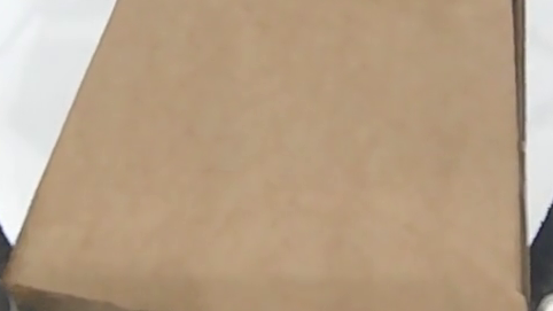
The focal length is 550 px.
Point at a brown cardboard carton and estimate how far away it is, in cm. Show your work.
Position in the image: (291, 150)
Edge pixels: (56, 143), (523, 209)
Apparent size = √((523 − 56)² + (209 − 143)²) = 472 px
Real size ≈ 8.1 cm
Distance from the camera = focal length × real size ÷ apparent size = 550 × 8.1 ÷ 472 = 9.4 cm
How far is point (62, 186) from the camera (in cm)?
9.3
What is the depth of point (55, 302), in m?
0.087
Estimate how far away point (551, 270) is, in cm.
9.8
